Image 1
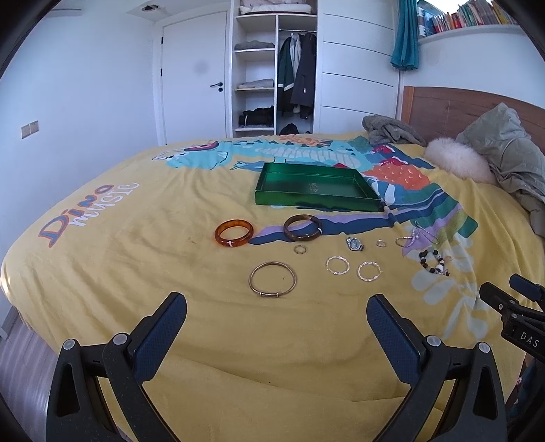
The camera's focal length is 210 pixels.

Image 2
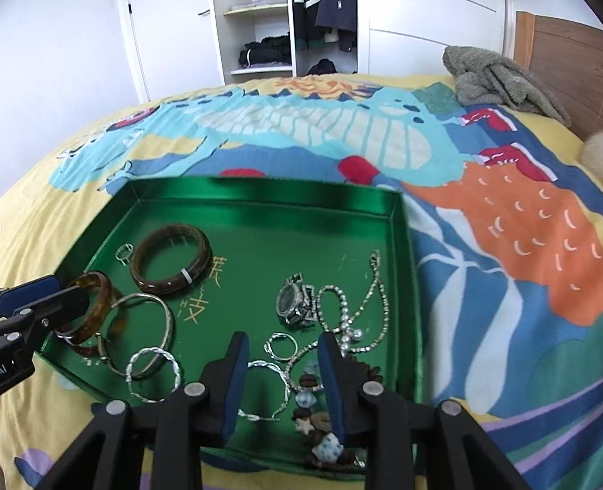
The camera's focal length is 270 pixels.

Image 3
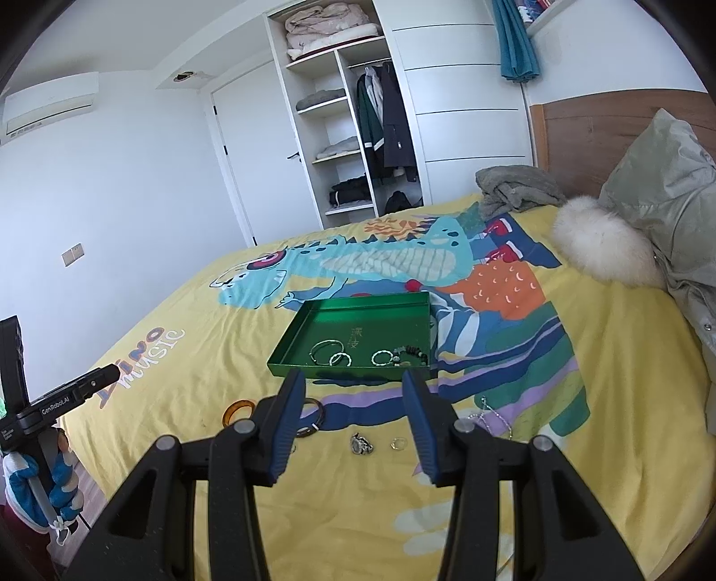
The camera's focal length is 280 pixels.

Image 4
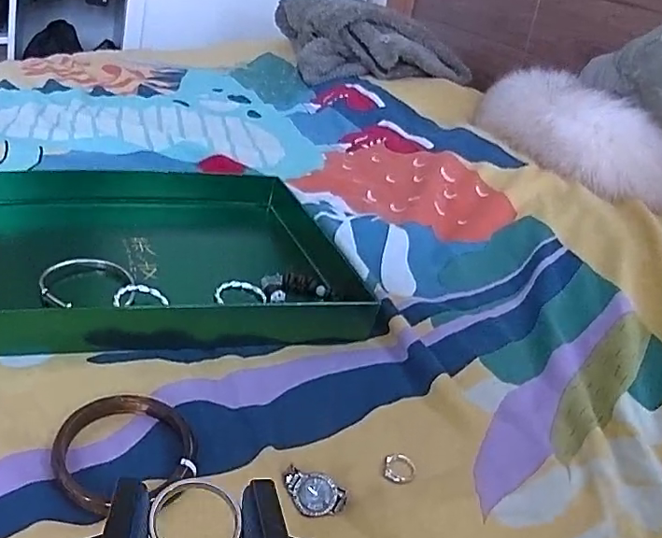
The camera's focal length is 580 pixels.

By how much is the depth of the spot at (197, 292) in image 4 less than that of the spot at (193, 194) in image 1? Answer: 0.117 metres
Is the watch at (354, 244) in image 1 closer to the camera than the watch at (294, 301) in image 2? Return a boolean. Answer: false
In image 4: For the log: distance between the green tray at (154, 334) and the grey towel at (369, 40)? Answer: 0.754 metres
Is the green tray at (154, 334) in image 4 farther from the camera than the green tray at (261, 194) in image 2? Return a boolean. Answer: true
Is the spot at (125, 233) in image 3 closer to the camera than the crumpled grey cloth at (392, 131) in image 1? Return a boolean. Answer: false
